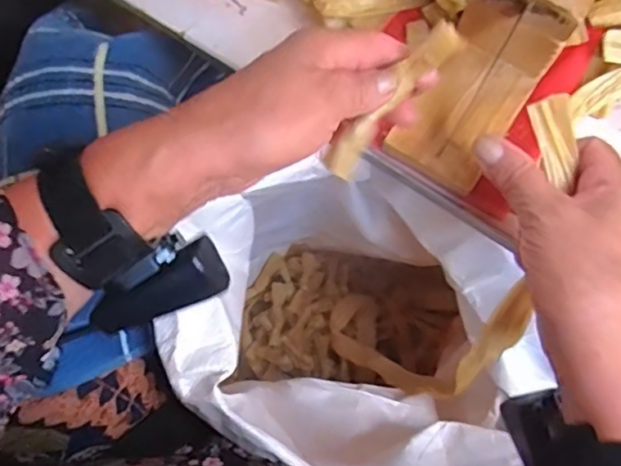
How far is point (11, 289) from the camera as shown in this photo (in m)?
0.256

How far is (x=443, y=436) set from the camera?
0.485 metres

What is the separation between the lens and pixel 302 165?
412 mm

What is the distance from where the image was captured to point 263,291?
2.420 feet

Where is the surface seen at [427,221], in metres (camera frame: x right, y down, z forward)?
(0.094, -0.009, 0.467)

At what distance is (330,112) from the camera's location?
0.896 feet

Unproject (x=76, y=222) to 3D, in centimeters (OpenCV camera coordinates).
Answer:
(-10.3, -0.5, 26.0)

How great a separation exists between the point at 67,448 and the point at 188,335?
0.107 meters

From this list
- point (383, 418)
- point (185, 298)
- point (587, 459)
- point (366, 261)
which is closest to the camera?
point (587, 459)

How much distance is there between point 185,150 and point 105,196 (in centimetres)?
4.0

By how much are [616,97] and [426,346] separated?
17.93 inches

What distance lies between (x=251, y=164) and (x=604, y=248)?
0.165 metres

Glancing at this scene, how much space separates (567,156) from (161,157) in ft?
0.659

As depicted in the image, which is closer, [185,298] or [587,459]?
[587,459]

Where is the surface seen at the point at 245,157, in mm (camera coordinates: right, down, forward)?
(-29, -34, 263)

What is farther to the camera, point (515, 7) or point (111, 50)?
point (111, 50)

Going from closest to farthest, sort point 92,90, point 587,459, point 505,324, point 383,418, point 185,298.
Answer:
point 587,459 < point 185,298 < point 505,324 < point 92,90 < point 383,418

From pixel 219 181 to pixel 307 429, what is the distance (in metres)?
0.308

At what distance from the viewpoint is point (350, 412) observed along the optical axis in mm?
553

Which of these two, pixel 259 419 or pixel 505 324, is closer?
pixel 505 324

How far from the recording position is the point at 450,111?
359mm

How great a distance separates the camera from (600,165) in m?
0.292

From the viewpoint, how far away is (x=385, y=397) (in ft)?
1.872
